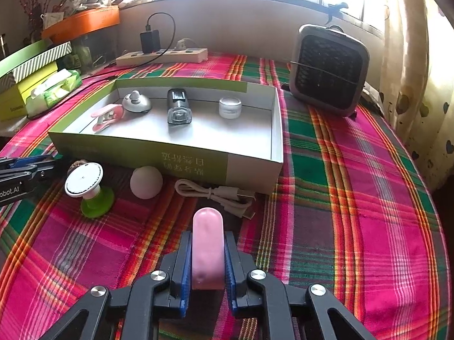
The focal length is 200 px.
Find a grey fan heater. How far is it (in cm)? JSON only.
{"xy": [329, 68], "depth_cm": 19.9}
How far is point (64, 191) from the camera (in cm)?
16.0
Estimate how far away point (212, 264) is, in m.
0.100
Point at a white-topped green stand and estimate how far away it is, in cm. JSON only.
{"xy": [90, 191], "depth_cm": 12.2}
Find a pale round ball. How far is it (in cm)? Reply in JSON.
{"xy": [146, 181], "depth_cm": 14.1}
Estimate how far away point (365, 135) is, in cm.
22.1
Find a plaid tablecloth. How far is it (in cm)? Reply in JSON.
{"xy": [366, 229], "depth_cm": 12.7}
